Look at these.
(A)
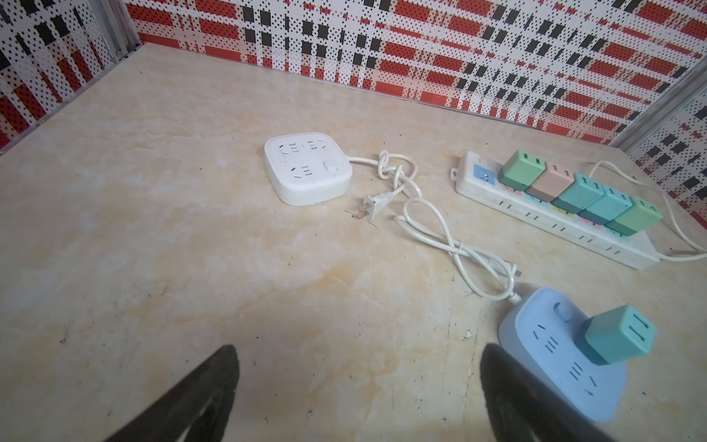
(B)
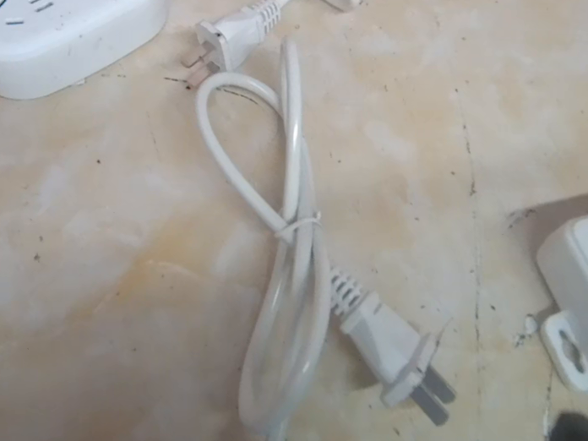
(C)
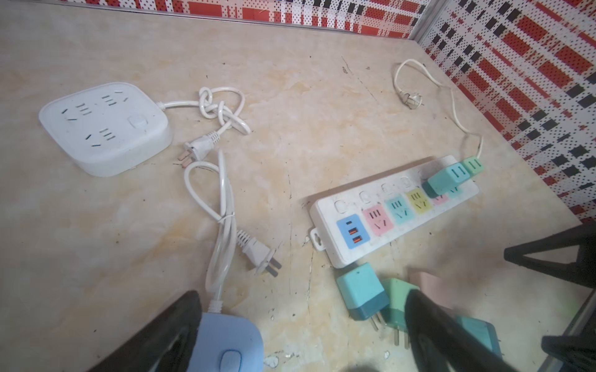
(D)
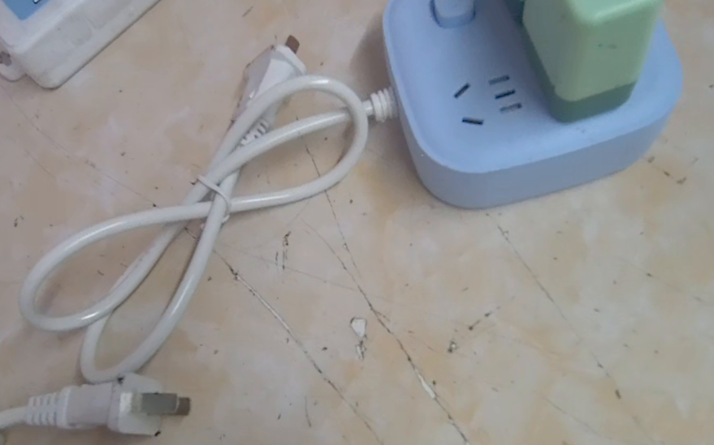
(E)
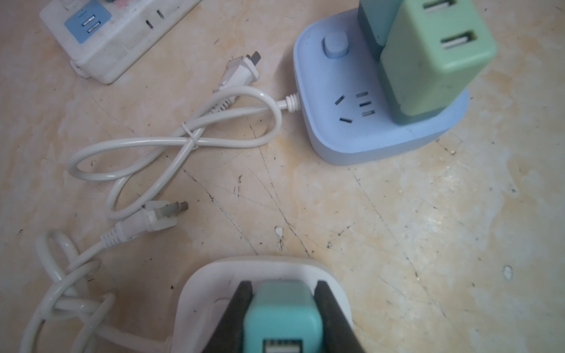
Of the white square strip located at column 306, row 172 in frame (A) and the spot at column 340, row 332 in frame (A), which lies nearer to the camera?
The spot at column 340, row 332 in frame (A)
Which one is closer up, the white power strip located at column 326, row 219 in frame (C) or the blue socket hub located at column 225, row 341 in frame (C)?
The blue socket hub
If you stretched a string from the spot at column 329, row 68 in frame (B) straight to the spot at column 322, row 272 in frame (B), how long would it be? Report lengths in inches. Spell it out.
Five inches
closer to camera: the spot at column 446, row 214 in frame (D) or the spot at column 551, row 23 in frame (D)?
The spot at column 551, row 23 in frame (D)
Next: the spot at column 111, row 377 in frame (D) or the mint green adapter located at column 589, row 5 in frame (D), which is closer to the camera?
The mint green adapter located at column 589, row 5 in frame (D)
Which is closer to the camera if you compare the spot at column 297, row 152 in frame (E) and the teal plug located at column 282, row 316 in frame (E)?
The teal plug located at column 282, row 316 in frame (E)
